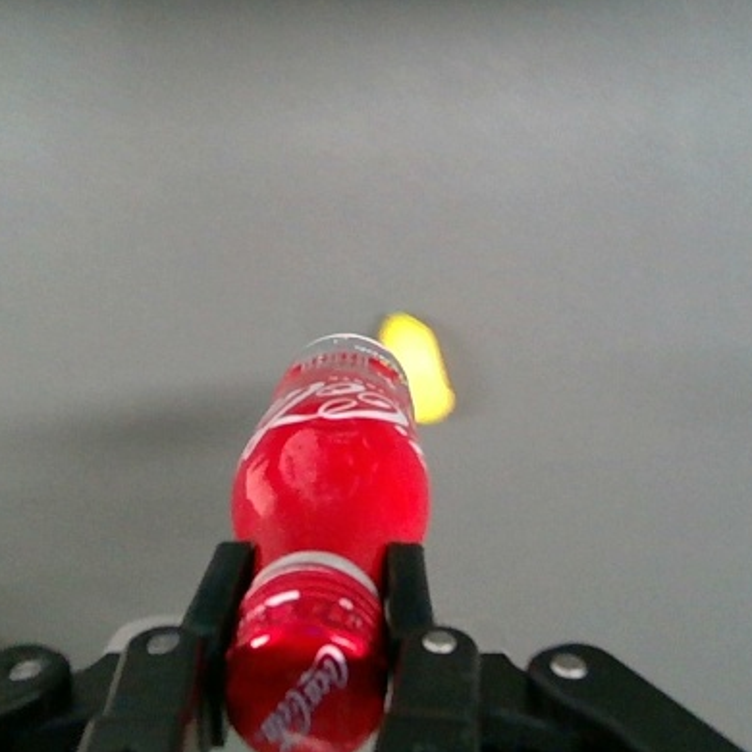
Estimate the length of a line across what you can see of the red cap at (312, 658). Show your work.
Actual size ≈ 2.4 cm
Edges: (228, 658), (384, 658)
Size in the image = 384 - 228 = 156 px
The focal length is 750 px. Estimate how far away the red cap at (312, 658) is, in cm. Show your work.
Distance from the camera = focal length · actual size / size in the image = 750 · 2.4 / 156 = 11.5 cm
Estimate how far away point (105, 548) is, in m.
0.619
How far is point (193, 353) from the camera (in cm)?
59.0
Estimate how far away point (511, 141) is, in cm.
56.7
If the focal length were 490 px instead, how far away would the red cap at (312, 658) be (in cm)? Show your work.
Distance from the camera = focal length · actual size / size in the image = 490 · 2.4 / 156 = 7.5 cm
